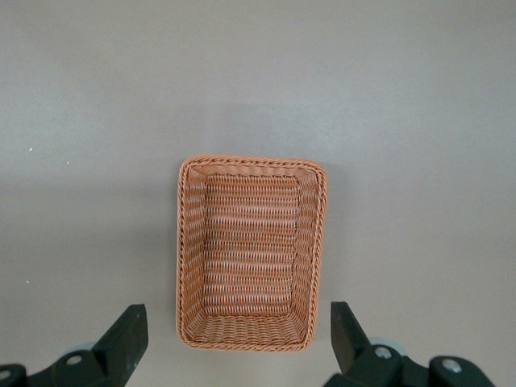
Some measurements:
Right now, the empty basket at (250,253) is 417 millimeters from the gripper tips.
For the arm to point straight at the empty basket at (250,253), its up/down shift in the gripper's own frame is 97 millimeters down.
